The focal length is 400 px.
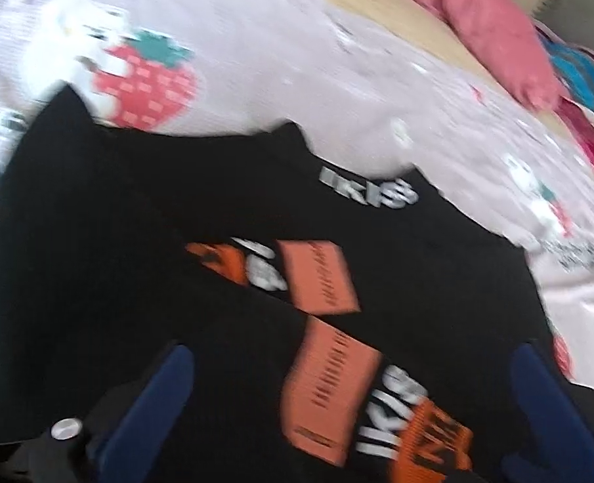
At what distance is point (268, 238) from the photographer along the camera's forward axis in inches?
9.48

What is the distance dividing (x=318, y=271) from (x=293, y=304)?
0.107ft

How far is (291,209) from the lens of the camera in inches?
10.40

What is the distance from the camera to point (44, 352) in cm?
13.6

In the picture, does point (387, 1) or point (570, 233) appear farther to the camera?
point (387, 1)

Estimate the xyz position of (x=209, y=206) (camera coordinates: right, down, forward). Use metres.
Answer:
(-0.051, -0.020, 0.231)

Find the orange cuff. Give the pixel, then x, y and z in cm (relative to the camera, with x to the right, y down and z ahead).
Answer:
(433,475), at (7.0, 12.9, 18.5)

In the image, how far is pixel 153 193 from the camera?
0.214 metres

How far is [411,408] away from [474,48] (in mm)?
1044

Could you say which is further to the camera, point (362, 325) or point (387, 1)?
point (387, 1)

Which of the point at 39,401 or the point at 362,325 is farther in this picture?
the point at 362,325

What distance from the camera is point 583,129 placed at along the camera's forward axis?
3.545 ft

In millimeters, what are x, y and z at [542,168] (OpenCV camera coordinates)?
(431, -130, 615)

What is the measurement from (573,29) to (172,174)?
210.1 centimetres

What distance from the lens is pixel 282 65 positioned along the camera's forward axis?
0.370m

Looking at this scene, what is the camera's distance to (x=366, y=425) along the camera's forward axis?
0.185m

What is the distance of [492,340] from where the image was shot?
0.283 m

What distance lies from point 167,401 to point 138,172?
152mm
